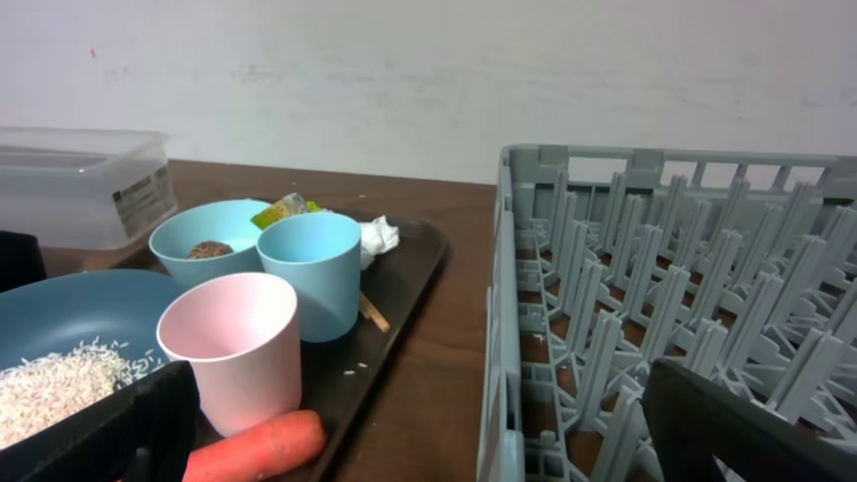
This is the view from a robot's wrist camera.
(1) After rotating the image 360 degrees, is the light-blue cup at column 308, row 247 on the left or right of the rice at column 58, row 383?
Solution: right
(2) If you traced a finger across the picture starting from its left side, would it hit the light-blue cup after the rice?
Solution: yes
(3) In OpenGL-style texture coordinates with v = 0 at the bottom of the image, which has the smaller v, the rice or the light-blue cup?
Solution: the rice
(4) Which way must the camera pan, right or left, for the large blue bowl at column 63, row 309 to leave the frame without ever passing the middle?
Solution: right
